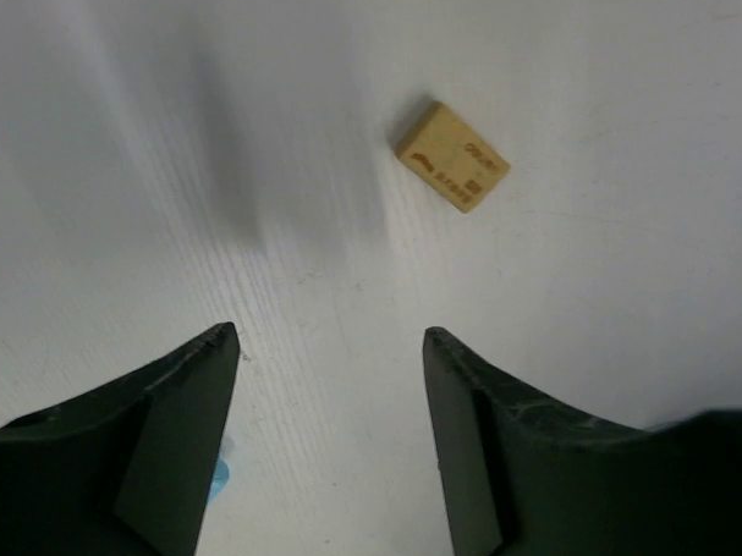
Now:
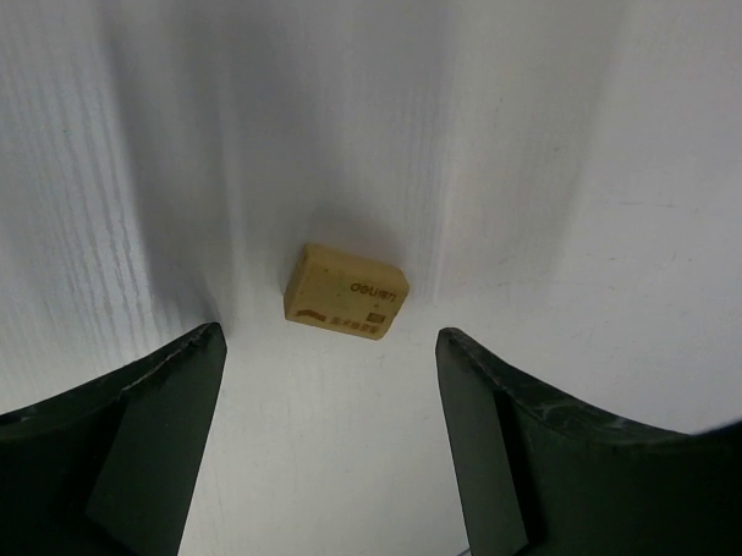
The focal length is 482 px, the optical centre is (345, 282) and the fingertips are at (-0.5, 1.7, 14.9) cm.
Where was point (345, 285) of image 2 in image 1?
[462, 141]
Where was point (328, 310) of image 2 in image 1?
[437, 163]
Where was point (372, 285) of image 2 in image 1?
[483, 151]
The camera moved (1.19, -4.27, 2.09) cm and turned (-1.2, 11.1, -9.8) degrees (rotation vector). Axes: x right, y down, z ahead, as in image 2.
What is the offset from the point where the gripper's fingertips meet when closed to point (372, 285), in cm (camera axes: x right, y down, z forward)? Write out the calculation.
Match in image 1: (483, 151)
Lens distortion: small
With the camera's turn undone = (483, 151) rotated by (1.2, -11.1, 9.8) degrees = (407, 162)
Parallax in y = 162 - 285 = -123 px
Pixels from centre = 162 - 282 = -120 px
Depth = (focal length * move down - pixels from centre * move ahead) / parallax = (482 * (-4.27) - (-120) * 2.09) / (-123) = (-2058.14 - (-250.8)) / (-123) = -1807.34 / (-123) = 14.7 cm
Right of the camera = (x - centre x) * depth / focal length = (372 - 345) * 14.7 / 482 = 0.8 cm
Down from the camera = (y - centre y) * depth / focal length = (285 - 282) * 14.7 / 482 = 0.1 cm
Offset = (right, down, depth) - fingertips = (0.8, 0.1, 14.7) - (-0.5, 1.7, 14.9) = (1.3, -1.6, -0.2) cm
Between the fingers? maybe
